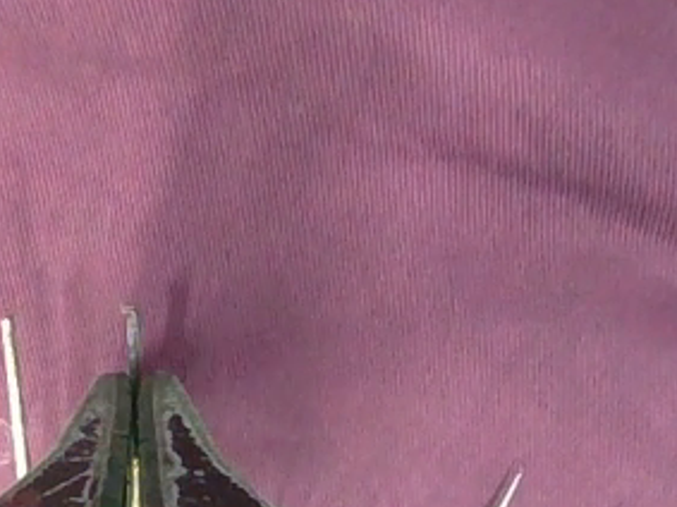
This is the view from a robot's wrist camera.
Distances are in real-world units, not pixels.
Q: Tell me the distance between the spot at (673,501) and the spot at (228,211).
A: I get 3.1 inches.
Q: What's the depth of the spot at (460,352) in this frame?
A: It's 6.0 inches away.
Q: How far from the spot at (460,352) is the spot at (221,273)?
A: roughly 1.4 inches
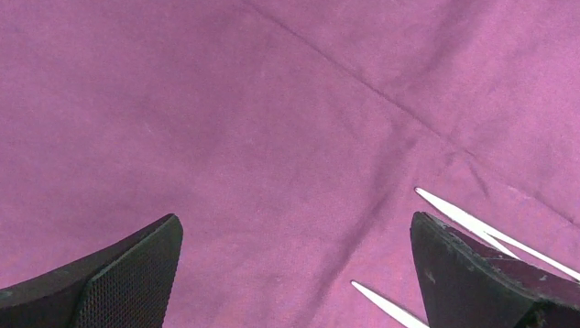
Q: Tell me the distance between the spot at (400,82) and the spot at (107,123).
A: I get 6.5 inches.
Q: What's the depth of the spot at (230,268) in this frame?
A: It's 9.2 inches away.
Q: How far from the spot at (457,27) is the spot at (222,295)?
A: roughly 8.1 inches
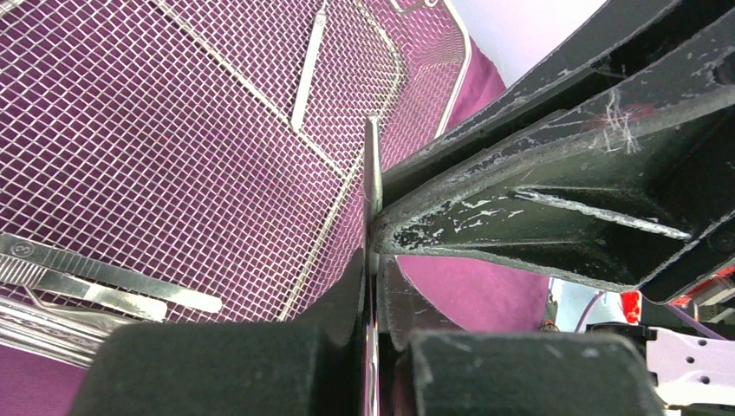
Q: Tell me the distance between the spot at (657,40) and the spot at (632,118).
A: I get 0.9 inches.
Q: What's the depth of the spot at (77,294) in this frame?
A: It's 6.9 inches away.
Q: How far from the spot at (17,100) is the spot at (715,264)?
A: roughly 10.7 inches
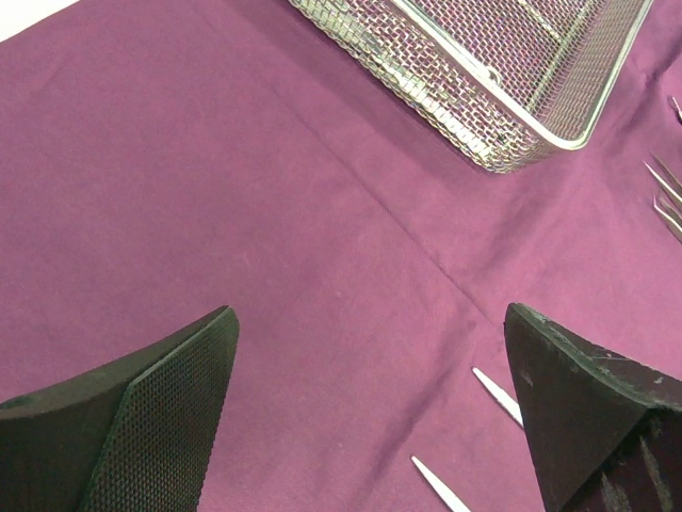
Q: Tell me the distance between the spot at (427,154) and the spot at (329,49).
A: I get 3.8 inches.
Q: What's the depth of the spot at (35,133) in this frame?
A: It's 9.5 inches away.
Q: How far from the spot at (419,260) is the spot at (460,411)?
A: roughly 3.8 inches
